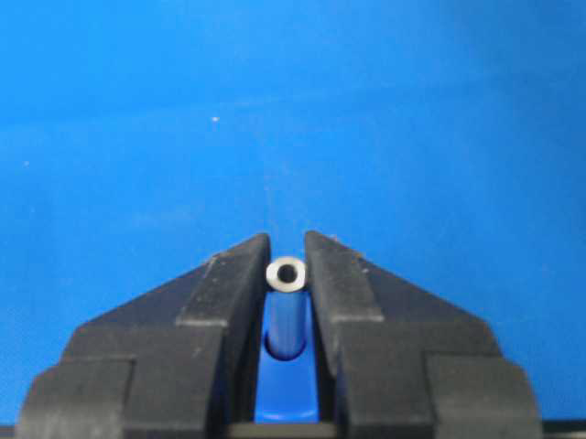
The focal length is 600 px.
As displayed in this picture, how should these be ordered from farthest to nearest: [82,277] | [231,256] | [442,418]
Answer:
1. [82,277]
2. [231,256]
3. [442,418]

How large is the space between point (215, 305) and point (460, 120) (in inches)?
8.79

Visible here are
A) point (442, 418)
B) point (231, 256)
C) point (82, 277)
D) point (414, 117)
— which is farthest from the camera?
point (414, 117)

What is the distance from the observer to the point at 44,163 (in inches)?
10.82

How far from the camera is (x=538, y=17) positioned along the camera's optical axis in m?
0.342

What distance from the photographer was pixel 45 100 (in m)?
0.298

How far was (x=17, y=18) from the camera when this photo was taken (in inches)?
13.12

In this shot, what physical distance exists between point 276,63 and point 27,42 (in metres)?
0.136

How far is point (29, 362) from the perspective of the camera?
0.724 ft

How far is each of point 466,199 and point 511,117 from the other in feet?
0.199

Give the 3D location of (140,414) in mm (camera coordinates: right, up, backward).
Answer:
(-19, -24, -78)

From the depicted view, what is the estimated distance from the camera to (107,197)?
0.265 m

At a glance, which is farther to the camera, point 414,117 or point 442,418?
point 414,117

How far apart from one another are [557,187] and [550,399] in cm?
10.2

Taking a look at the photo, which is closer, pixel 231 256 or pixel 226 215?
pixel 231 256

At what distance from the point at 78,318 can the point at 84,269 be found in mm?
22

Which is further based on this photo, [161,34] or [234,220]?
[161,34]

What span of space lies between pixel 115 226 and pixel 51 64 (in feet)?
0.375

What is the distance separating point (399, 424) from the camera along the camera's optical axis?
77 mm

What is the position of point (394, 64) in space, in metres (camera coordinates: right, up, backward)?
(0.056, 0.087, -0.317)

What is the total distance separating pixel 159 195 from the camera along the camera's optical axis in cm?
26.5

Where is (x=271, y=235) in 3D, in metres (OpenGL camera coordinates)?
(-0.008, -0.003, -0.254)

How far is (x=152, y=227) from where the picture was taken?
0.256 metres
